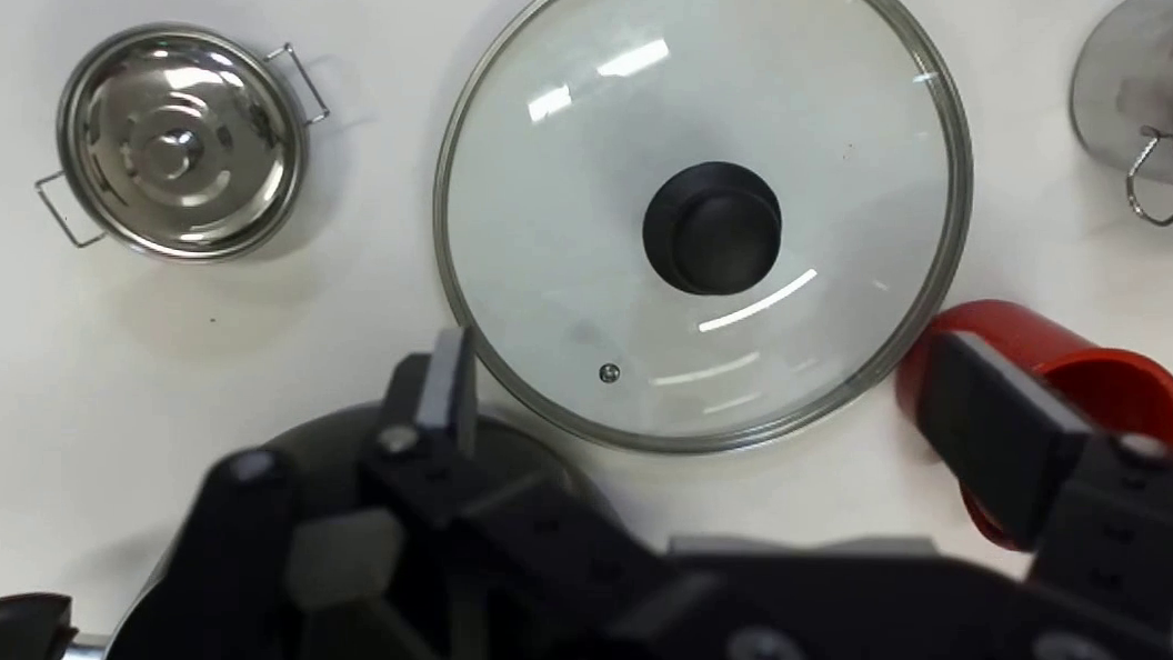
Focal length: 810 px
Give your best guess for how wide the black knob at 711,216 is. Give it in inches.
2.3 in or so.

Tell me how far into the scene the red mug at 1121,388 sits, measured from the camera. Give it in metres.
Around 0.361 m.

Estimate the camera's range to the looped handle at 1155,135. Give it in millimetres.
About 333 mm from the camera.

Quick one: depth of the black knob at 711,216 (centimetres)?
The camera is 34.0 cm from the black knob at 711,216.

